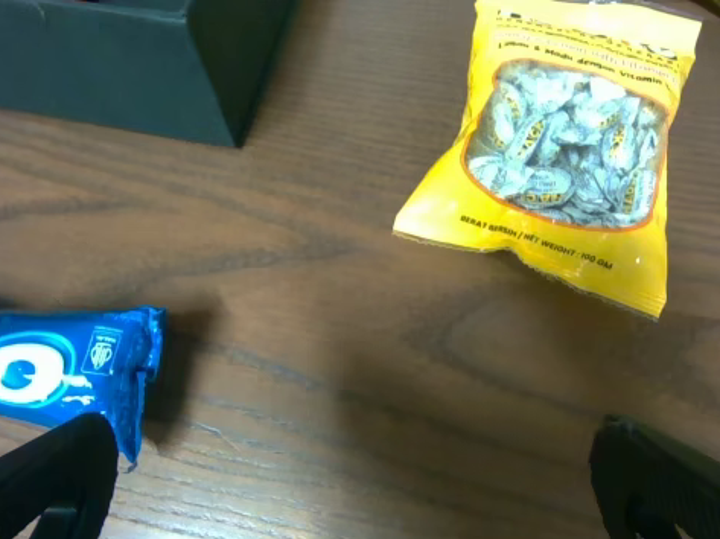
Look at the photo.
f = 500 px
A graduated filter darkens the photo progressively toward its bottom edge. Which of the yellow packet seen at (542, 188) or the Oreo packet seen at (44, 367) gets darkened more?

the Oreo packet

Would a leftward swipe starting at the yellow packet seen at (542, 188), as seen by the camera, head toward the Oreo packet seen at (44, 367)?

yes

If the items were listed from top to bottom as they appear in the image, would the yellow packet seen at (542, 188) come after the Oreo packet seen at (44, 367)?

no

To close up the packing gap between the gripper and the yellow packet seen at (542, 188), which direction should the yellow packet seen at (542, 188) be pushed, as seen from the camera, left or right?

left

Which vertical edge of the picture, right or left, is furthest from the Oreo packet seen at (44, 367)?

right

